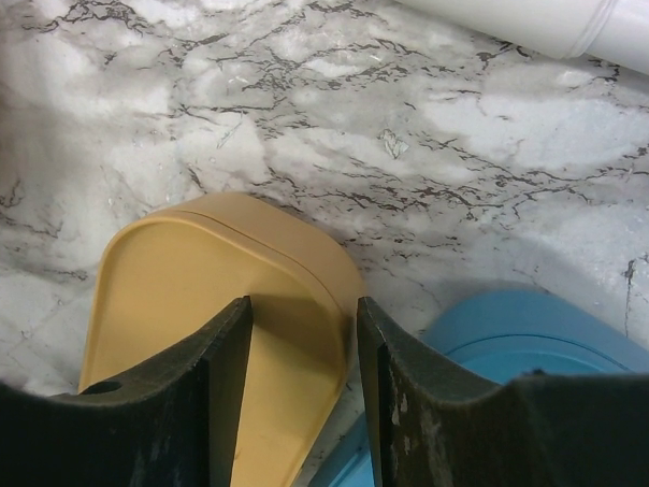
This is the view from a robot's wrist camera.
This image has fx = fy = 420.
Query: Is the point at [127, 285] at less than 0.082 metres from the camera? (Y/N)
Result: N.
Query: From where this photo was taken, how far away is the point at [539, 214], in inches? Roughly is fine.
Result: Estimated at 6 inches.
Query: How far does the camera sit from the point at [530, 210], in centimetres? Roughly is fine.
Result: It's roughly 16 centimetres from the lens.
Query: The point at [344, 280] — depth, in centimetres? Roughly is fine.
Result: About 16 centimetres from the camera.
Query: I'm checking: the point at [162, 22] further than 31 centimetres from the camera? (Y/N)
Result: N.
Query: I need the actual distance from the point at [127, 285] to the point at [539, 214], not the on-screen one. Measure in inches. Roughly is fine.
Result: They're about 6 inches apart.
